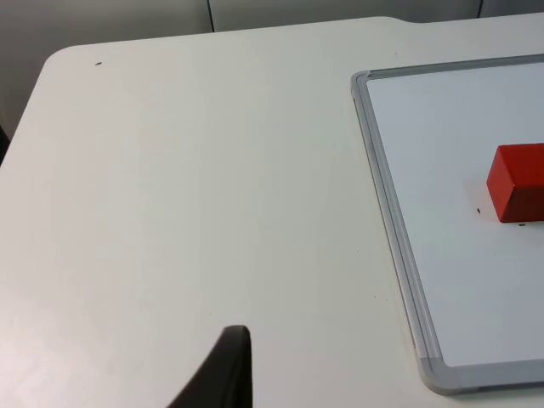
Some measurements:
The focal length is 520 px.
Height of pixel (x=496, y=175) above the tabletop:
4 cm.
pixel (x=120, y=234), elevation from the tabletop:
0 cm.
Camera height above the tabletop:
38 cm.
